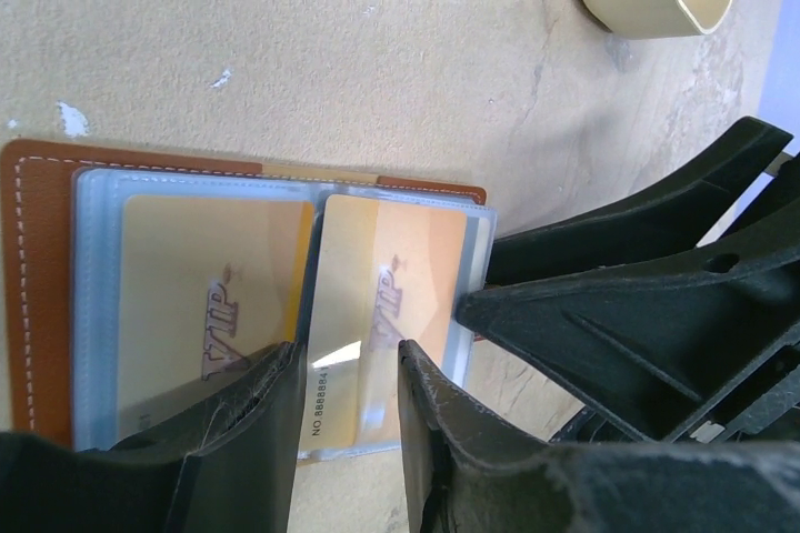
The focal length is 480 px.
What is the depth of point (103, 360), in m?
0.115
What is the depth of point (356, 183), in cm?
15.9
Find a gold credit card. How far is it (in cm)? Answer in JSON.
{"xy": [392, 243], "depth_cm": 15.9}
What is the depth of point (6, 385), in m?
0.106
